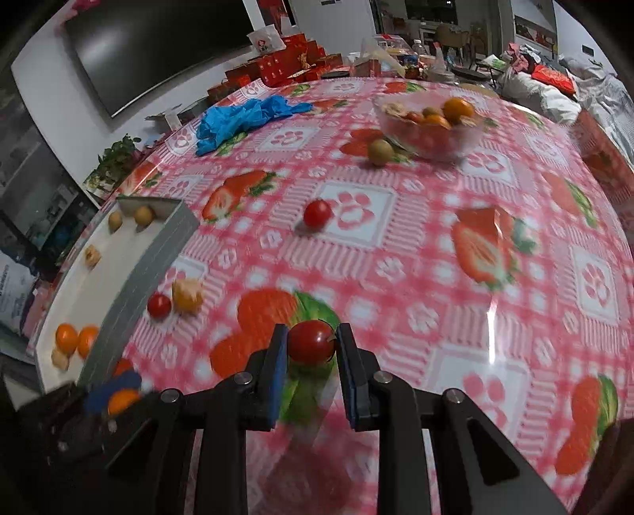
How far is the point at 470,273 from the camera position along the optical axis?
0.140 metres

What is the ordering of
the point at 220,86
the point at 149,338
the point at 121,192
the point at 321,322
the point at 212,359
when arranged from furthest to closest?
the point at 220,86 → the point at 121,192 → the point at 149,338 → the point at 212,359 → the point at 321,322

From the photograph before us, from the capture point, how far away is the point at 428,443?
0.300ft

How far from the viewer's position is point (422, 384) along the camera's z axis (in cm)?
11.3

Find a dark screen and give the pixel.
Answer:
[159, 48]

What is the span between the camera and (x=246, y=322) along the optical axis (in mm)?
160

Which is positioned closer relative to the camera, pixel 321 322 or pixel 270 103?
pixel 321 322

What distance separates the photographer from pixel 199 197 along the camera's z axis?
26.8cm

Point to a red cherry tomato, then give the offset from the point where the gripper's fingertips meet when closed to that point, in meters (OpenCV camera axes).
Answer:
[312, 343], offset (0.000, -0.003, -0.019)

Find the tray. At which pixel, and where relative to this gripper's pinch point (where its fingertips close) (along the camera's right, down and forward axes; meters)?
(151,254), offset (-0.145, -0.052, 0.057)

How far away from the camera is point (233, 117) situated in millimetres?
341

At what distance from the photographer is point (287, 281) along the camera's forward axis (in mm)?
171

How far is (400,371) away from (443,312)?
0.045 m

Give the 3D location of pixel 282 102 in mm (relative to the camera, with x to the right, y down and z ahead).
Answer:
(-53, -316, 374)

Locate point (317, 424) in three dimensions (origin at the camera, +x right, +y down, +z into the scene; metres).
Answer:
(0.004, 0.085, 0.115)

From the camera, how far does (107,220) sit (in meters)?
0.278

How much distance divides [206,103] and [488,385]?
221.5 centimetres

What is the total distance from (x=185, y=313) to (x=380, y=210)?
17.8cm

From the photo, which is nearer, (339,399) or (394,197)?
(339,399)

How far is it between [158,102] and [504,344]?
2.245 meters
